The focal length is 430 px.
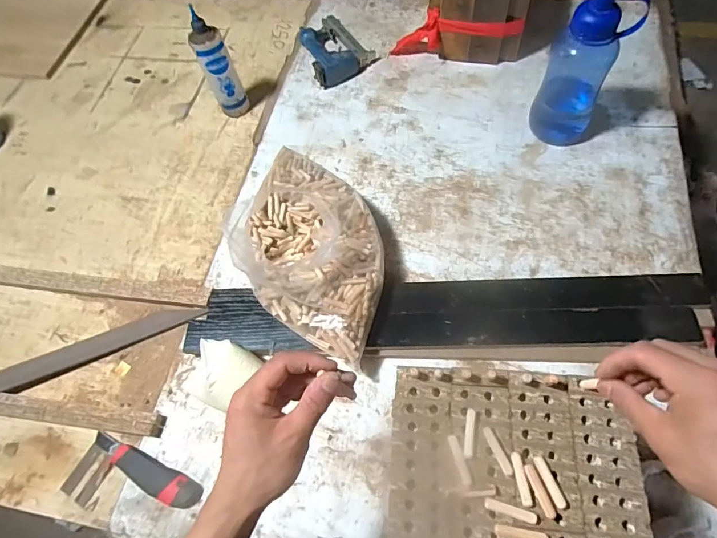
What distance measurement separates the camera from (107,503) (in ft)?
2.023

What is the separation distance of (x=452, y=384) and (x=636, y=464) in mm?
158

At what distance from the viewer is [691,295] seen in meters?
0.618

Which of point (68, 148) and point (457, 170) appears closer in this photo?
point (457, 170)

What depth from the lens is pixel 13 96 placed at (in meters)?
1.026

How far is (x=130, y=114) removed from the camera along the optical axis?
970mm

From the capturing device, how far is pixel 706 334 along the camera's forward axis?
62.2 cm

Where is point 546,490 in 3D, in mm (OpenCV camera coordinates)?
(152, 178, 340)

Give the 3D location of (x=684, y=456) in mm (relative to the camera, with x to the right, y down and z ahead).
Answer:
(216, 124, 276)

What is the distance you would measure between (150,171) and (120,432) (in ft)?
1.667

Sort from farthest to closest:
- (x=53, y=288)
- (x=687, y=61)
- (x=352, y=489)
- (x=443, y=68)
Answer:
(x=687, y=61)
(x=443, y=68)
(x=53, y=288)
(x=352, y=489)

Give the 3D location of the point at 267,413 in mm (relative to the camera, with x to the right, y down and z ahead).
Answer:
(-70, 112, 336)

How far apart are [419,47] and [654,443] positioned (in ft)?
2.859

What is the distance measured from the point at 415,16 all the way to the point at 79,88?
78.8 centimetres

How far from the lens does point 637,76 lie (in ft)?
2.771

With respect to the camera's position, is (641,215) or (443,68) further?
(443,68)

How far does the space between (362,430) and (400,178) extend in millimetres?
457

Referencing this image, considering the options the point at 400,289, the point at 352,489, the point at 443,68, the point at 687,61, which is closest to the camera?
the point at 352,489

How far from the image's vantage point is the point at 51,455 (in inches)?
25.76

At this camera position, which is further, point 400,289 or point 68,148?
point 68,148

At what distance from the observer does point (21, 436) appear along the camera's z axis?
2.215 ft

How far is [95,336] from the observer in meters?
0.747

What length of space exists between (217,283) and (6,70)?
805mm
